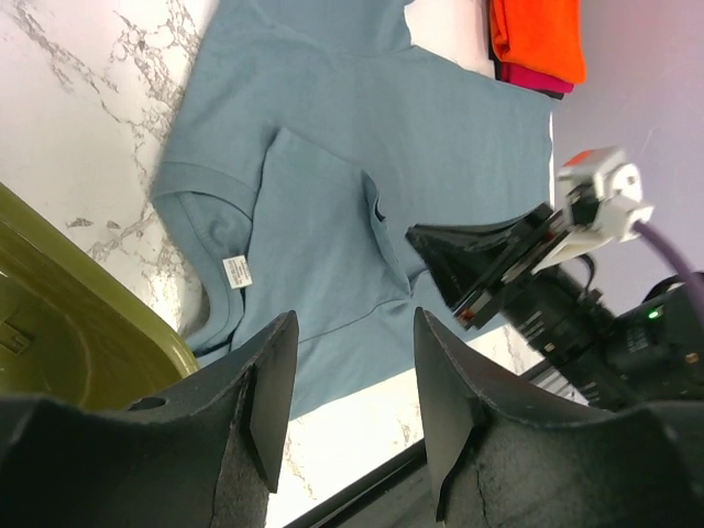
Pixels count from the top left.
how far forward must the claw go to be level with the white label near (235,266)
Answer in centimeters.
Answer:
14.6 centimeters.
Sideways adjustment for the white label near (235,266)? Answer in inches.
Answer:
3.9 inches left or so.
